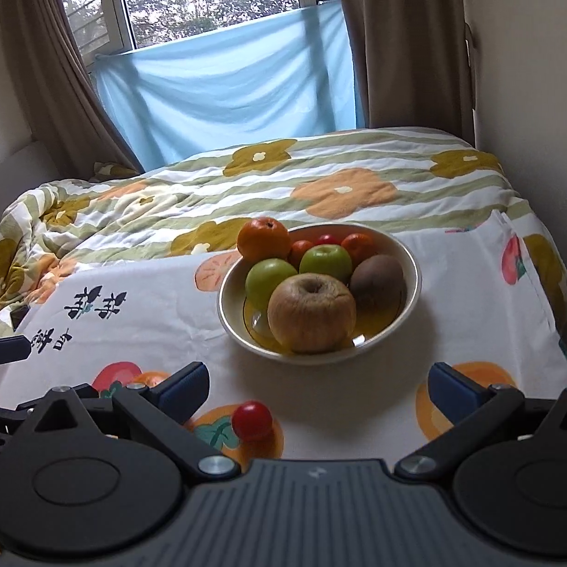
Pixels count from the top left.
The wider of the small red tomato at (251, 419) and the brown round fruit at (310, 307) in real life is the brown round fruit.
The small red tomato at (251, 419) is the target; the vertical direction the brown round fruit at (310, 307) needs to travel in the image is down.
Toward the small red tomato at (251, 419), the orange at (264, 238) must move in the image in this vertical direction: down.
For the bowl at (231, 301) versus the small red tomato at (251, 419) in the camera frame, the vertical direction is up.
